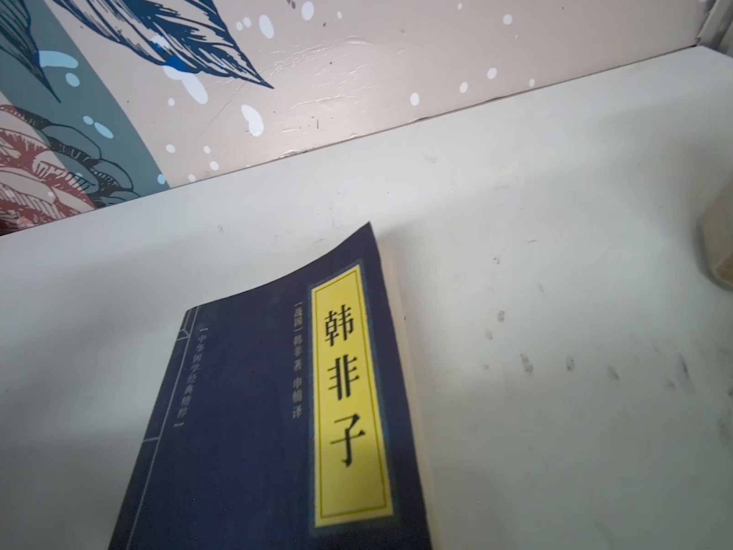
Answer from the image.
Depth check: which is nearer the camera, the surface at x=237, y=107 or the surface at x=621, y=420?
the surface at x=621, y=420
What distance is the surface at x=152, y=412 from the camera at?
The surface at x=152, y=412 sits about 15.3 centimetres away.
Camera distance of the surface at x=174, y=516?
The depth is 11.4 centimetres.
